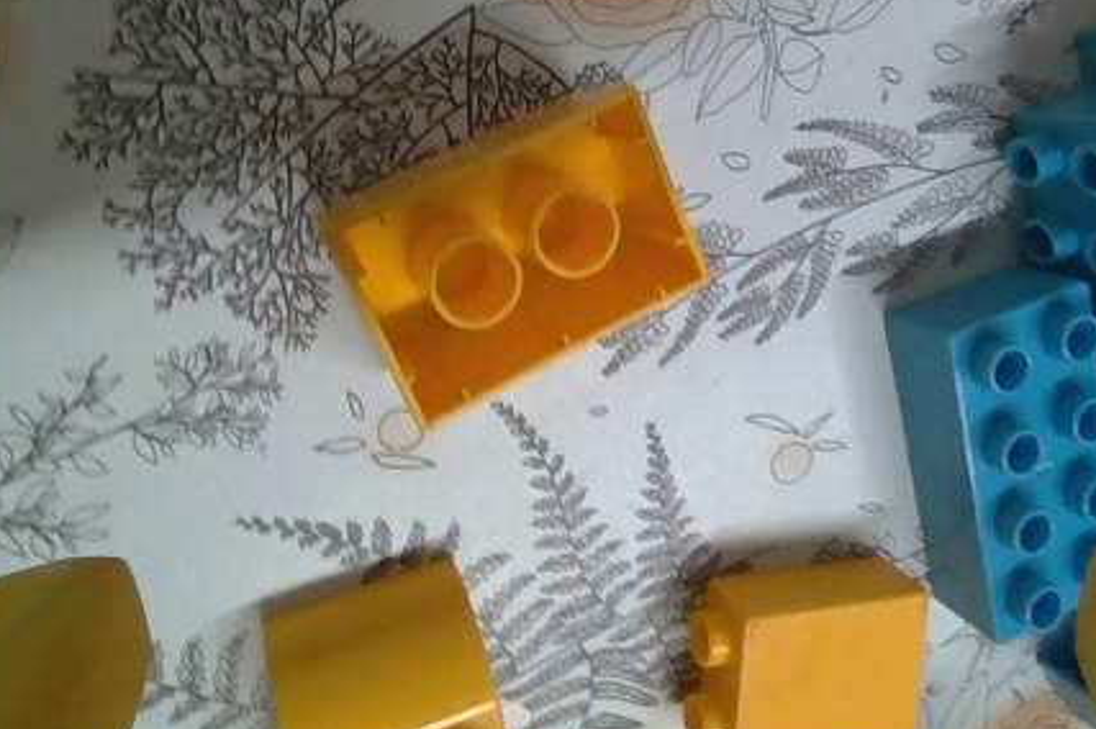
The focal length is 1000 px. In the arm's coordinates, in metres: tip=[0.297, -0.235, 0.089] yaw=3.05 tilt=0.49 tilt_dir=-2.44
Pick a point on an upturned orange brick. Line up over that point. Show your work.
Upturned orange brick: pixel (514, 250)
Where the gripper would land: (449, 397)
Offset right in the picture: about 0.007 m
Offset up in the picture: about 0.026 m
Picture right, in the arm's axes = (cos(yaw), sin(yaw)) = (cos(3.05), sin(3.05)) = (-0.996, 0.091)
Picture up, in the arm's axes = (-sin(yaw), cos(yaw)) = (-0.091, -0.996)
Move = offset right * picture right + offset up * picture up = 0.007 * (-0.996, 0.091) + 0.026 * (-0.091, -0.996) = (-0.009, -0.025) m
Target = tip + move = (0.297, -0.235) + (-0.009, -0.025) = (0.288, -0.260) m
Distance to move = sqrt((-0.009)^2 + (-0.025)^2) = 0.027 m
Lined up to begin with (within 0.02 m)? 0.027 >= 0.02, so no
